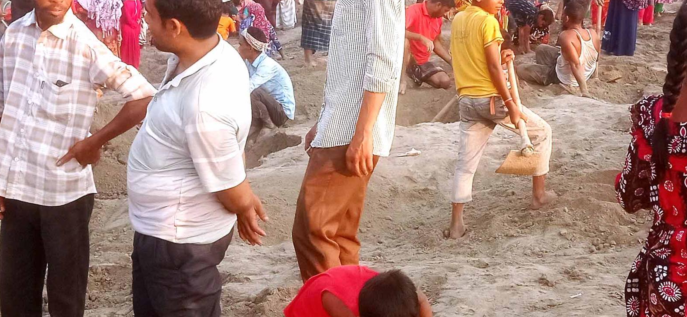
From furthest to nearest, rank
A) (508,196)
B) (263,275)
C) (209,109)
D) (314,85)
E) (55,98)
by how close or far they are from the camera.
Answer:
(314,85), (508,196), (263,275), (55,98), (209,109)

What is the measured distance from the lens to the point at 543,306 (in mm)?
4687

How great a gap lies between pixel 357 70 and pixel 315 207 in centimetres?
54

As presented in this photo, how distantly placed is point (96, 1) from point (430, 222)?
6.23 metres

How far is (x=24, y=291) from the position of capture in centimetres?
387

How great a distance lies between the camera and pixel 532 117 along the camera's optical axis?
591 cm

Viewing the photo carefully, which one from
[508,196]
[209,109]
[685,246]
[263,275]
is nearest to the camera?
[685,246]

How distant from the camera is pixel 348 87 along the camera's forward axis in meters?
3.88

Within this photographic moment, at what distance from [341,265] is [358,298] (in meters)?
0.64

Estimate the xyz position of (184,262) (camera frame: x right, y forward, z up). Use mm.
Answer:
(-483, 3258, -318)

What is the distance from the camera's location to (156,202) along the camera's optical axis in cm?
323

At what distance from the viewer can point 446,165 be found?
721cm

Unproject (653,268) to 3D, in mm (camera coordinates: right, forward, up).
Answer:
(755, 2522, -268)

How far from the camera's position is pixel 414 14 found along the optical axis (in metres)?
9.57

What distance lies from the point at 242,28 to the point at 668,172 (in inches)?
371

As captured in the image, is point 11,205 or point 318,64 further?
point 318,64

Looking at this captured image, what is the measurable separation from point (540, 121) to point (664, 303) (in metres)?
3.53

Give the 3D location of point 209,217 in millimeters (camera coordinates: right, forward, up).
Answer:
(-407, 3269, -180)

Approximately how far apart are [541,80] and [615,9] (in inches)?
78.4

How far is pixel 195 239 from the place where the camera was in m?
3.26

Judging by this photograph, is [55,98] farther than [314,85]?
No

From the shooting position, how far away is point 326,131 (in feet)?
12.9

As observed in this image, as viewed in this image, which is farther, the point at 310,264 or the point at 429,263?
the point at 429,263
